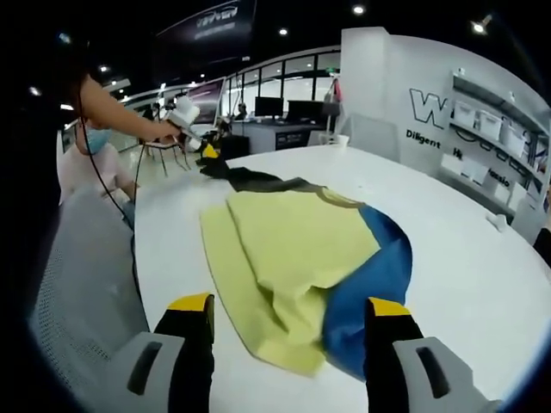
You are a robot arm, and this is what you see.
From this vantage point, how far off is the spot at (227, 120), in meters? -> It's about 4.616 meters away.
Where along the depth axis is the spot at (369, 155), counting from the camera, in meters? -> It's roughly 0.953 meters from the lens.
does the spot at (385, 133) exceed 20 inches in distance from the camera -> Yep.
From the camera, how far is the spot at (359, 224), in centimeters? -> It's roughly 34.6 centimeters from the lens.
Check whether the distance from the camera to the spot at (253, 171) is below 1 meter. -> Yep.
